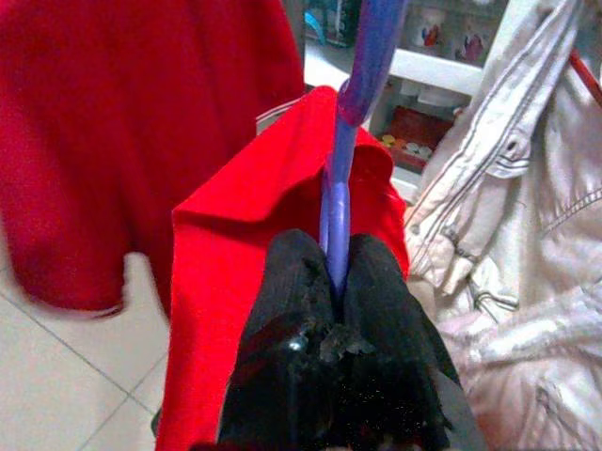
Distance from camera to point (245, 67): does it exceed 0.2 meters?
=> Yes.
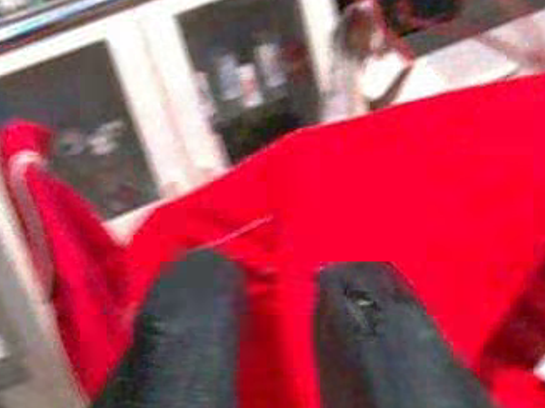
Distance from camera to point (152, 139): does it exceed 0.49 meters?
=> Yes.
